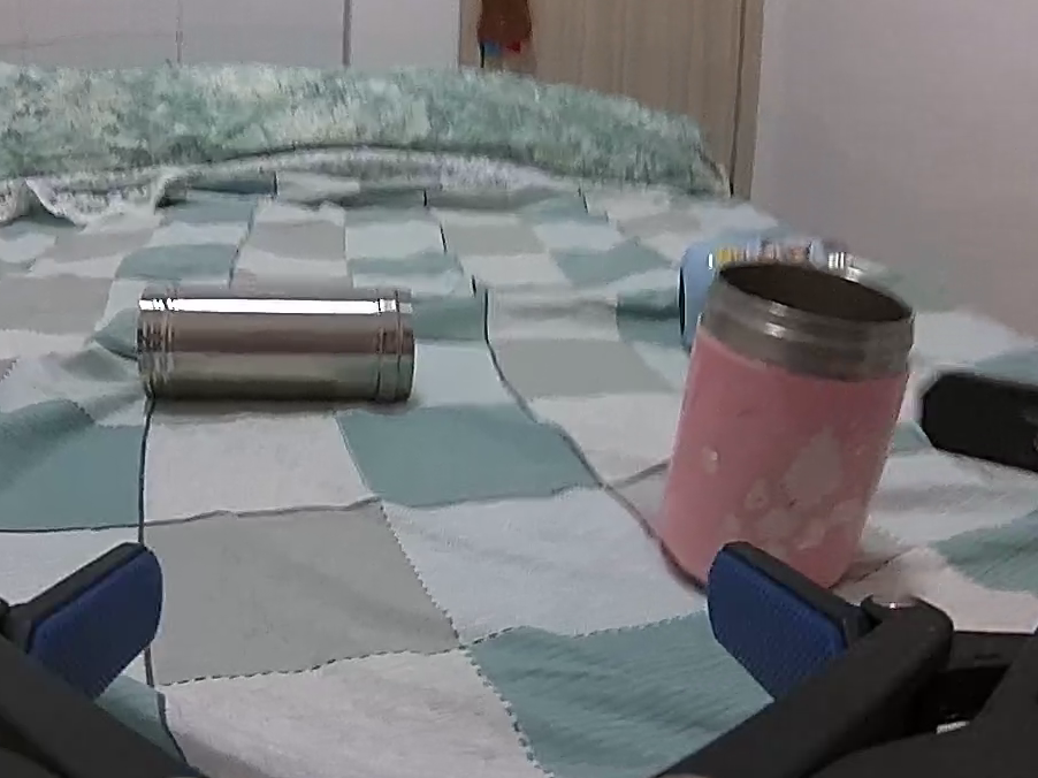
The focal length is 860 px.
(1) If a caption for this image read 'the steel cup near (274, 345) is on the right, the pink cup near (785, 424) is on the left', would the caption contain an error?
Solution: Yes.
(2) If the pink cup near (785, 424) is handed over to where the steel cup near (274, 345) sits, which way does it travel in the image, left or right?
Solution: Left.
